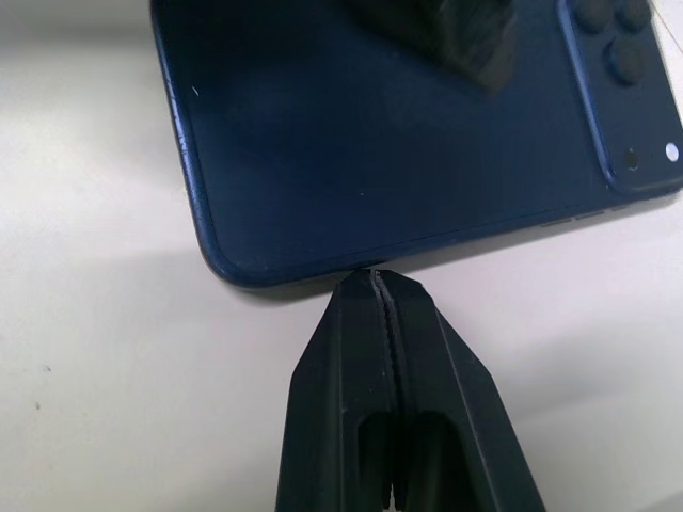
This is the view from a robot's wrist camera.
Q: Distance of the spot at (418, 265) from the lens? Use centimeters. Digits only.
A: 10.8
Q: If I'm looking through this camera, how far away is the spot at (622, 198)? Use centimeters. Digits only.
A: 13.0
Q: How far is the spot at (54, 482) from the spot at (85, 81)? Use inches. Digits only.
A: 3.5
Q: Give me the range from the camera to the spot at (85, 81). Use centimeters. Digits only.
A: 9.8
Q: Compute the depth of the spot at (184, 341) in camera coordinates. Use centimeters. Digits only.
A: 9.2
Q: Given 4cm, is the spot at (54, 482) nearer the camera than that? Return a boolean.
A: false
